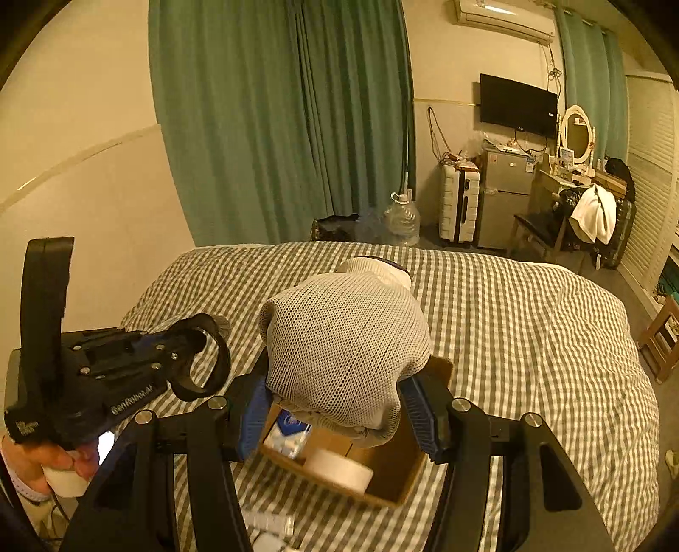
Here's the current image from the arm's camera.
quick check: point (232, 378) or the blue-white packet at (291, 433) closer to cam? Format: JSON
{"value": "blue-white packet at (291, 433)"}
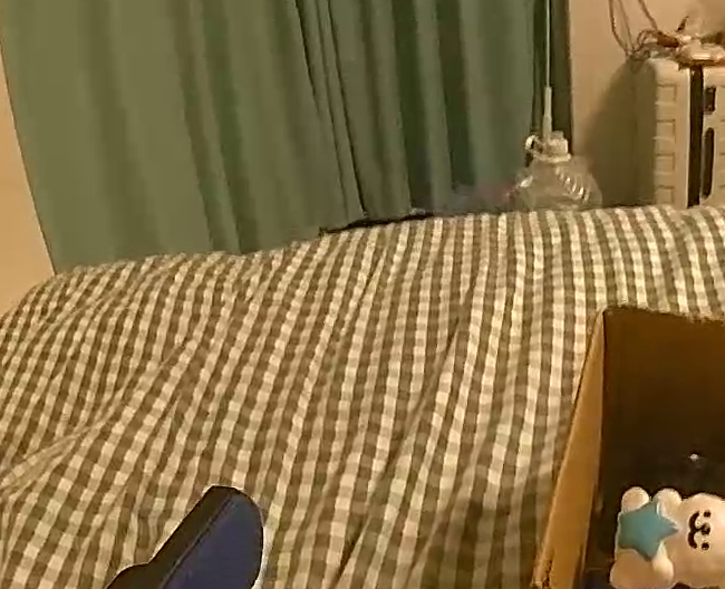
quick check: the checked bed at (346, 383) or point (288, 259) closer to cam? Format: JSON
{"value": "checked bed at (346, 383)"}
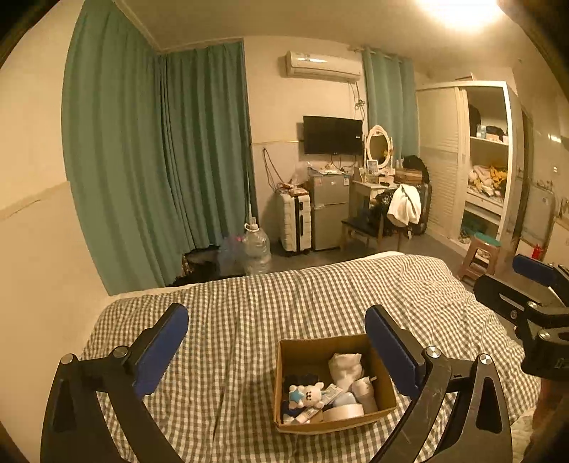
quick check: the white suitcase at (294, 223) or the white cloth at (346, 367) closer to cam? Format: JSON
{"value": "white cloth"}
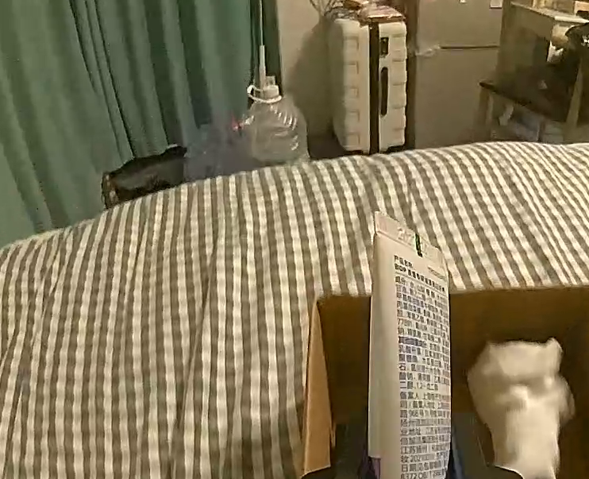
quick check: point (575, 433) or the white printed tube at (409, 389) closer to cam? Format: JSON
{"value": "white printed tube at (409, 389)"}
